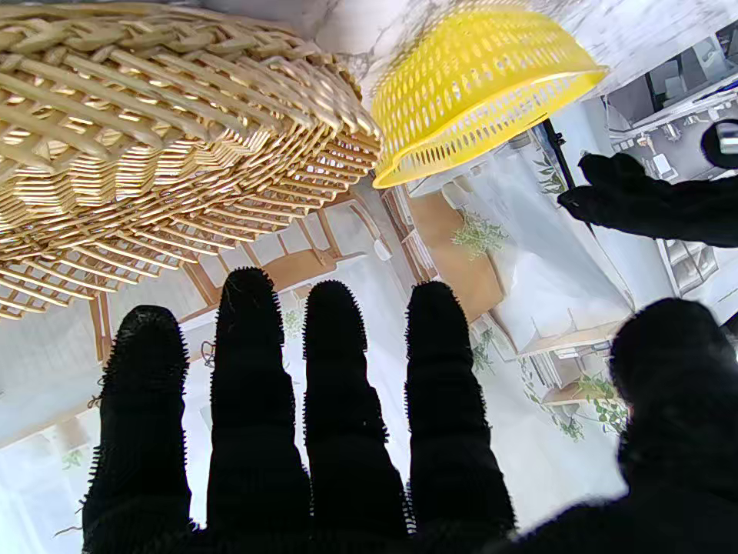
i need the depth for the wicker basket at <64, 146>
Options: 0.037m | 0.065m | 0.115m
0.115m
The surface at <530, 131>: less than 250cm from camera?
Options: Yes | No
Yes
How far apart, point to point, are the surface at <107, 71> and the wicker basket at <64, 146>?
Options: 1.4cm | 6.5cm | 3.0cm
3.0cm
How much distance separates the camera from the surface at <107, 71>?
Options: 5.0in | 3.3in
5.0in
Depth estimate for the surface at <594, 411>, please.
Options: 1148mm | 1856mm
1148mm
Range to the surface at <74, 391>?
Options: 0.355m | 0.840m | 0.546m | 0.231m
0.546m
